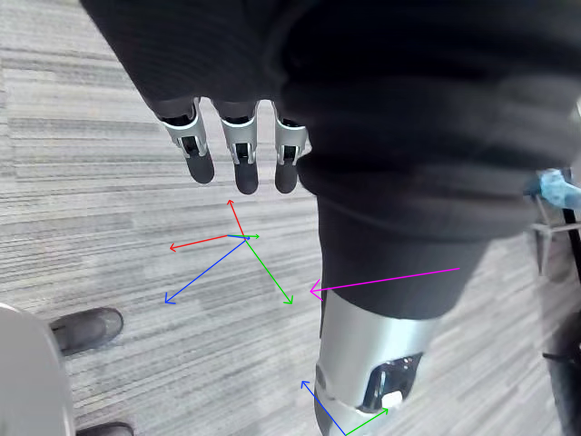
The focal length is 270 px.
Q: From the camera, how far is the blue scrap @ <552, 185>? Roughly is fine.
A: 105 centimeters
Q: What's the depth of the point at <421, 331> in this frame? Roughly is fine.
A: 8 centimeters
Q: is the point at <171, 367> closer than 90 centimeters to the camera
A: Yes
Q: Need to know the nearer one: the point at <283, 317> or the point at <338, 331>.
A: The point at <338, 331>
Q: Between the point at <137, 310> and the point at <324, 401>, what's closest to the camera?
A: The point at <324, 401>
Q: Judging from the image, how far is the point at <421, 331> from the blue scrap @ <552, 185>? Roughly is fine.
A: 136 centimeters
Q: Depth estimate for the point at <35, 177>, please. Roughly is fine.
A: 47 centimeters
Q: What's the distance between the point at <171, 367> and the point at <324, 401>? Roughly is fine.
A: 55 centimeters
